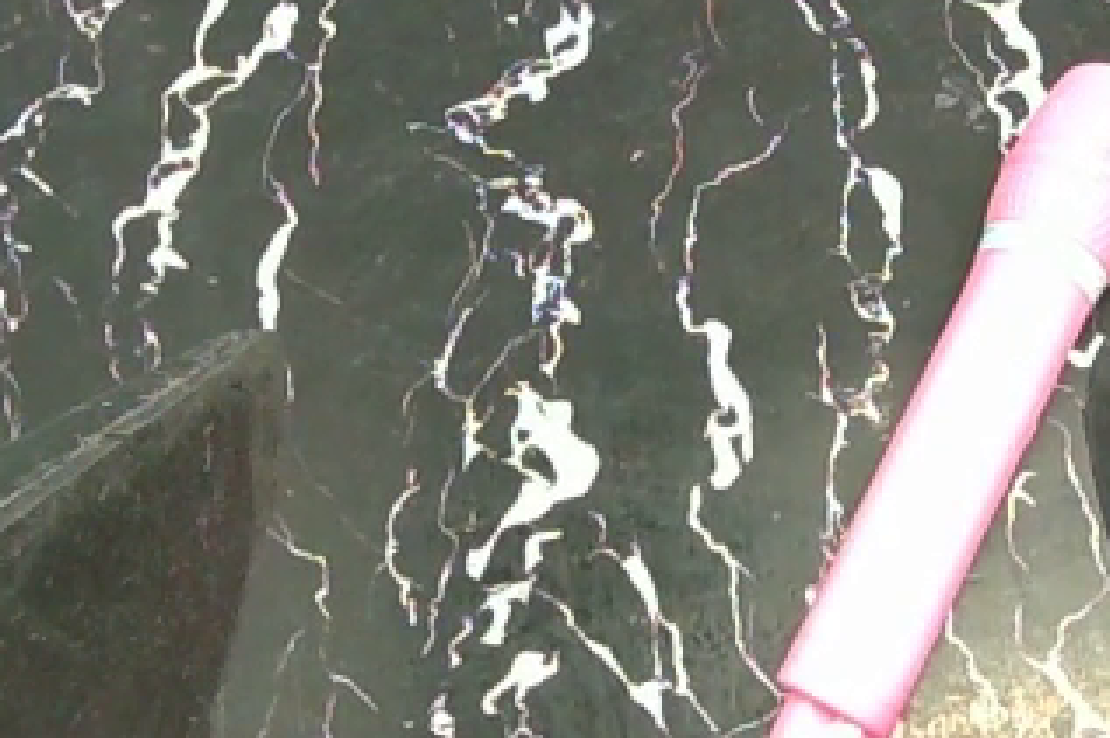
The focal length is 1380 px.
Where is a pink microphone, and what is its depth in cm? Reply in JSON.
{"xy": [1083, 176], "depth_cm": 38.6}
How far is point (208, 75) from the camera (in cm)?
48.3
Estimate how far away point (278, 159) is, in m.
0.463
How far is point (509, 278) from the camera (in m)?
0.433
